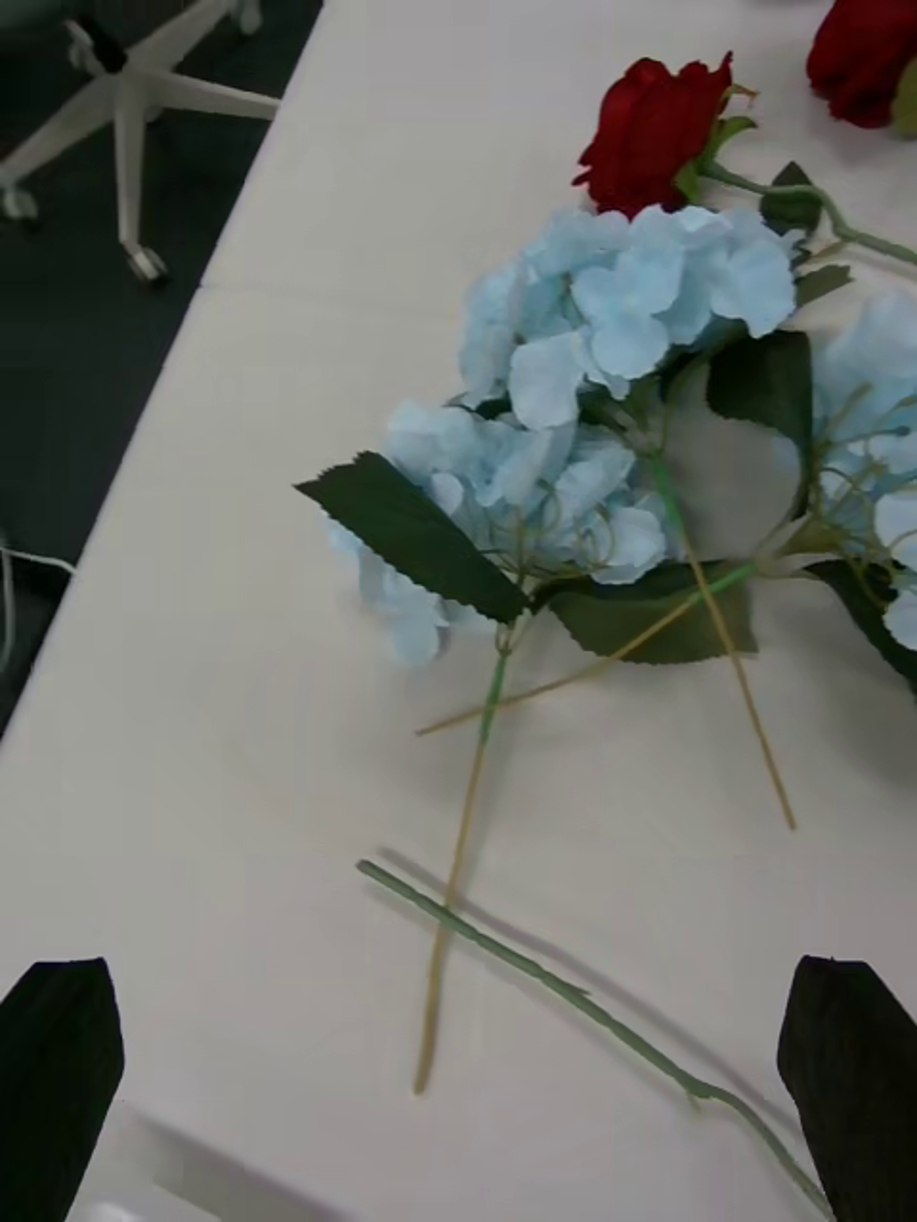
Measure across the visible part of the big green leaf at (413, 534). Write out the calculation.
Physical size ~ 9.3 cm
Endpoints: (333, 467), (514, 618)
Size in pixels = sqrt((514 - 333)**2 + (618 - 467)**2) = 236 px
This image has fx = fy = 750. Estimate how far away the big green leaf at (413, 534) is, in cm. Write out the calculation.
Depth = focal length * physical size / size in pixels = 750 * 9.3 / 236 = 29.6 cm
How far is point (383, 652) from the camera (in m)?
0.398
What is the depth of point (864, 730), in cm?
33.9
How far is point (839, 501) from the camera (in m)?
0.324
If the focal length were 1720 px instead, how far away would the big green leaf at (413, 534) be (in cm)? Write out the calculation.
Depth = focal length * physical size / size in pixels = 1720 * 9.3 / 236 = 67.8 cm
